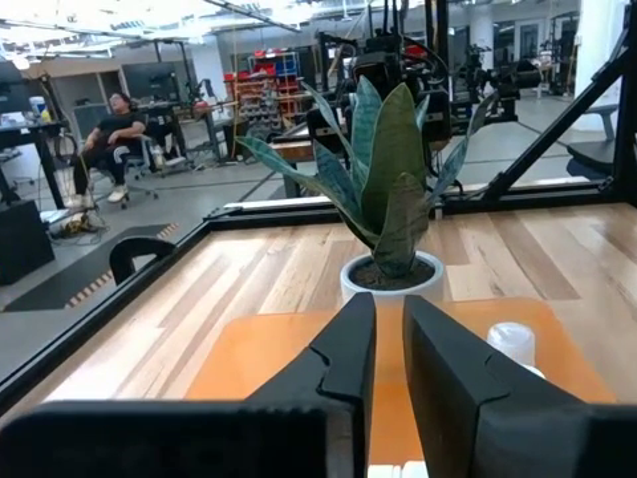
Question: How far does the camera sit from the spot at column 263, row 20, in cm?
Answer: 481 centimeters

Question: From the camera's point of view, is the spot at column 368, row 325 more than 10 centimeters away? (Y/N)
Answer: N

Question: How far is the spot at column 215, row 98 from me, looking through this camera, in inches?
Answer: 204 inches

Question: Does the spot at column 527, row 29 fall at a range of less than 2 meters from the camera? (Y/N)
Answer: N

